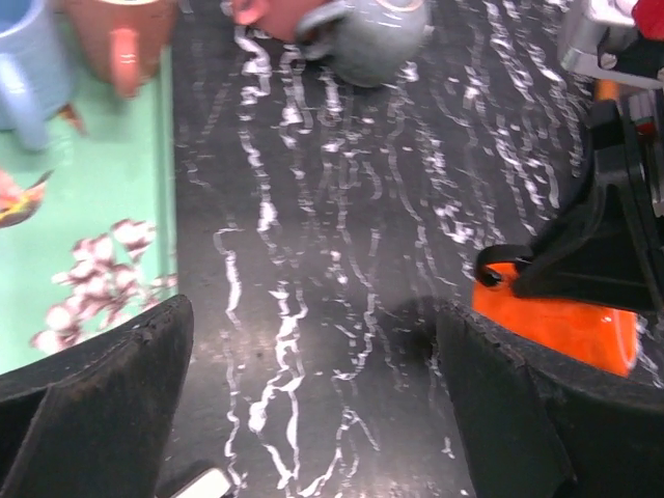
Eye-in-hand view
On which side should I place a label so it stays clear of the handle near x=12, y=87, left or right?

right

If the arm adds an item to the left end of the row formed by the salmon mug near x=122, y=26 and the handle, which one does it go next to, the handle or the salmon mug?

the handle

